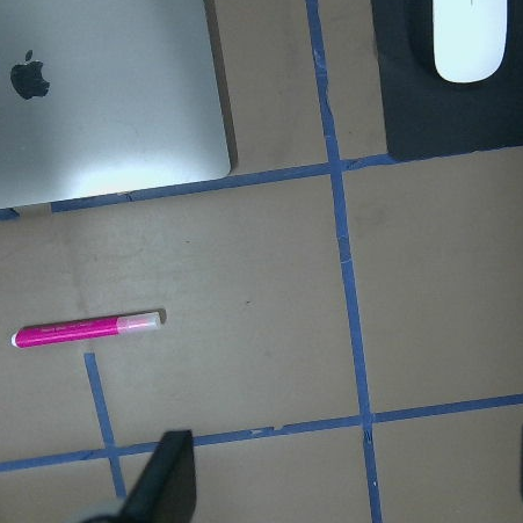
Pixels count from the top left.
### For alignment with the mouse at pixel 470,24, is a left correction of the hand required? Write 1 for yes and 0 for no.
0

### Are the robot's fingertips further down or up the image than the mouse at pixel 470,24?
down

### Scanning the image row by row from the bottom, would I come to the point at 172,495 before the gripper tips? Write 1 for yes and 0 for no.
1

